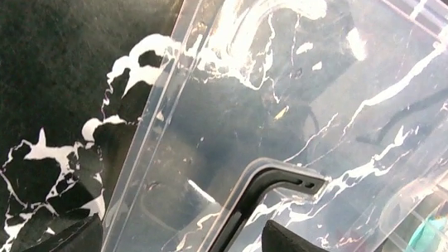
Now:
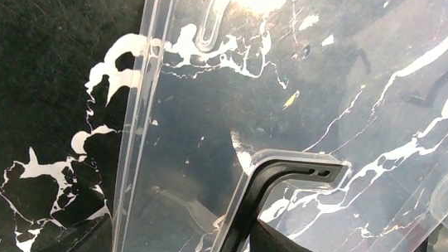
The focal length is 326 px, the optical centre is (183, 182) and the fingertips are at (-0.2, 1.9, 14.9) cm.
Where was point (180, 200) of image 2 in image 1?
[173, 197]
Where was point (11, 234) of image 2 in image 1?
[1, 216]
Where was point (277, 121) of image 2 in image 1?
[267, 131]
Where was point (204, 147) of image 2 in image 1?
[201, 148]
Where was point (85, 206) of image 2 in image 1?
[82, 194]
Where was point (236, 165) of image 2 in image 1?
[227, 168]
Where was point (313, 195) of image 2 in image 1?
[287, 203]
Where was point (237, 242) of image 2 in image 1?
[225, 243]
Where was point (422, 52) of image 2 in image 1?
[386, 87]
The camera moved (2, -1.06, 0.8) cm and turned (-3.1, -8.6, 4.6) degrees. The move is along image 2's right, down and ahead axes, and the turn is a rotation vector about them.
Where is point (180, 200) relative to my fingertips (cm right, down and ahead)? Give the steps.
Match in image 1: (173, 197)
Lens distortion: small
Corrected for the turn = (173, 197) rotated by (3.1, 8.6, -4.6) degrees = (223, 178)
Shift in x = 223 − 180 = 43 px
Pixels from centre = 223 − 183 = 40 px
Depth = (focal length × move right − pixels from centre × move ahead) ÷ shift = (326 × 2 − 40 × 0.8) ÷ 43 = (652 − 32) ÷ 43 = 620 ÷ 43 = 14.4 cm
Right of the camera = (x − centre x) × depth ÷ focal length = (180 − 183) × 14.4 ÷ 326 = -0.1 cm
Down from the camera = (y − centre y) × depth ÷ focal length = (200 − 182) × 14.4 ÷ 326 = 0.8 cm
Offset = (right, down, depth) − fingertips = (-0.1, 0.8, 14.4) − (-0.2, 1.9, 14.9) = (0.1, -1.1, -0.5) cm
Between the fingers? maybe
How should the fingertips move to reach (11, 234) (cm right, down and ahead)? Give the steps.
Match in image 1: (1, 216)
Lens distortion: small
Corrected for the turn = (1, 216) rotated by (3.1, 8.6, -4.6) degrees = (64, 208)
Shift in x = 64 − 11 = 53 px
Pixels from centre = 64 − 183 = -119 px
Depth = (focal length × move right − pixels from centre × move ahead) ÷ shift = (326 × 2 − (-119) × 0.8) ÷ 53 = (652 − (-95.2)) ÷ 53 = 747.2 ÷ 53 = 14.1 cm
Right of the camera = (x − centre x) × depth ÷ focal length = (11 − 183) × 14.1 ÷ 326 = -7.4 cm
Down from the camera = (y − centre y) × depth ÷ focal length = (234 − 182) × 14.1 ÷ 326 = 2.2 cm
Offset = (right, down, depth) − fingertips = (-7.4, 2.2, 14.1) − (-0.2, 1.9, 14.9) = (-7.2, 0.3, -0.8) cm
Between the fingers? no
